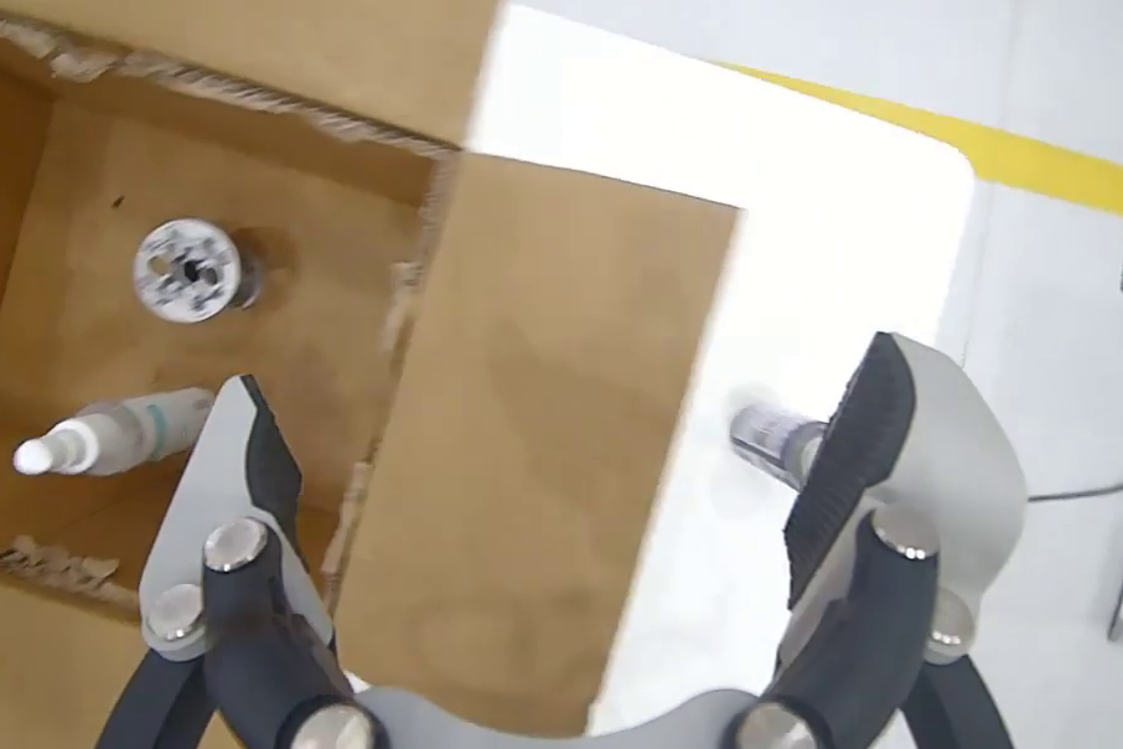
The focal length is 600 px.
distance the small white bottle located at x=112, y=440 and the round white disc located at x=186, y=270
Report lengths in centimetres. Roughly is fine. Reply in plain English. roughly 10 cm
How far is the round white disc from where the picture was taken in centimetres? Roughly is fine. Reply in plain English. Around 34 cm.
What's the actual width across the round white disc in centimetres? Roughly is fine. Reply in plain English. Somewhere near 6 cm.
